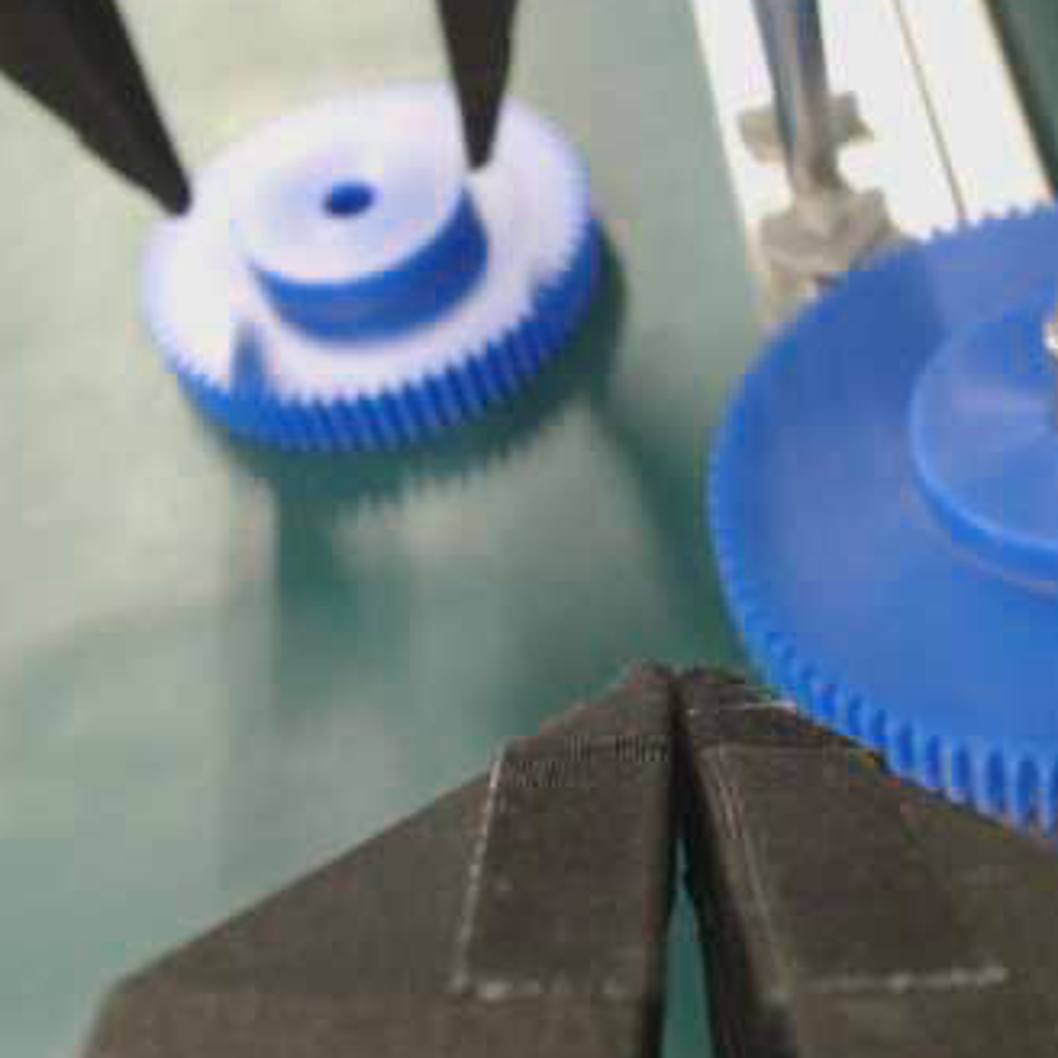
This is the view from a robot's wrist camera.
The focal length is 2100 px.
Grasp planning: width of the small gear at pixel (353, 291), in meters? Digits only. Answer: 0.108
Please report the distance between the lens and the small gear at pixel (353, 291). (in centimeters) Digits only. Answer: 47.4
